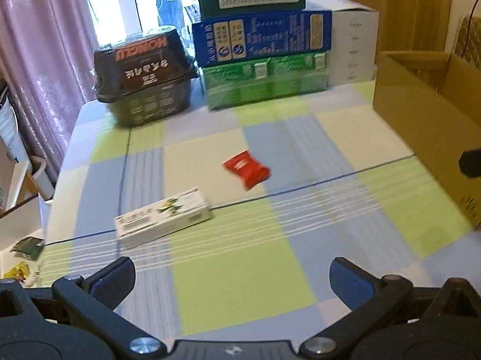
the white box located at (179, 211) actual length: 12.5 centimeters
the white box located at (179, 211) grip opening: 4.5 centimeters
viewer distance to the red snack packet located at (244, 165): 44.4 centimeters
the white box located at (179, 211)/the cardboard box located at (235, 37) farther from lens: The cardboard box
